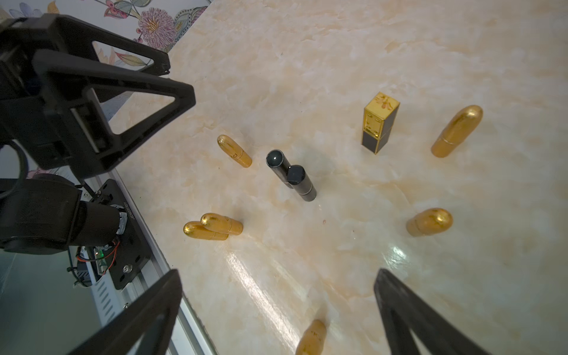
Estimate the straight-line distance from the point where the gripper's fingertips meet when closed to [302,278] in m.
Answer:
0.154

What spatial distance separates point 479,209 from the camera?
0.199m

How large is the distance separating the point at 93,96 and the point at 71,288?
40.8 cm

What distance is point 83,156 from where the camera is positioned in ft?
0.376

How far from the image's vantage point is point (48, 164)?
11.9cm

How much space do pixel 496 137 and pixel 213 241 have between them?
0.360m

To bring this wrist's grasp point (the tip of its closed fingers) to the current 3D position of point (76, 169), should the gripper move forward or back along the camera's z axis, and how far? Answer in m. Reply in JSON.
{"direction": "forward", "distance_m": 0.025}

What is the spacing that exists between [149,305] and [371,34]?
39.6 cm

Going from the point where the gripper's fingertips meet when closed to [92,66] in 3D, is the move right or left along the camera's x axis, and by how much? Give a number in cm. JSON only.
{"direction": "left", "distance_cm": 9.7}

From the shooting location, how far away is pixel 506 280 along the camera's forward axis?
0.176 meters

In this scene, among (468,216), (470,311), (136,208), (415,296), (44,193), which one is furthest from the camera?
(136,208)

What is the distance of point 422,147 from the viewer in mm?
235

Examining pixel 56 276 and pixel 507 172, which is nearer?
pixel 507 172

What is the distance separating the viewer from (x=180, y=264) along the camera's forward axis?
11.43 inches

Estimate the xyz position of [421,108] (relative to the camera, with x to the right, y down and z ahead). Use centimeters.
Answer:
(18.2, -7.2, 25.0)

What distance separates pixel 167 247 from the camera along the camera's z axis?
30.8 cm

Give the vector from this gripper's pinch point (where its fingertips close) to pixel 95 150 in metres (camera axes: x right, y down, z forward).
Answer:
(-0.107, -0.061, 0.021)

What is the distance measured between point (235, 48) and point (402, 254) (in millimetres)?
437

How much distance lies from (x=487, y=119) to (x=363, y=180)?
0.482ft

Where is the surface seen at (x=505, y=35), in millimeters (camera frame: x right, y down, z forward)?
(284, -155, 245)

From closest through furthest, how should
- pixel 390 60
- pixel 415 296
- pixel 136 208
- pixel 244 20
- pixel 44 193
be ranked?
pixel 415 296
pixel 44 193
pixel 390 60
pixel 136 208
pixel 244 20

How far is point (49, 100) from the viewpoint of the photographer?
97mm

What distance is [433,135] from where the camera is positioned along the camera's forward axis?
235 millimetres

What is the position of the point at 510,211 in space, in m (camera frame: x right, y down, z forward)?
(0.224, 0.037, 0.190)

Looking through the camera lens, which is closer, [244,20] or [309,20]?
[309,20]

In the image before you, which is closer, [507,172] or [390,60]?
[507,172]

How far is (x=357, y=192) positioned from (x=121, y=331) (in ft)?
0.764
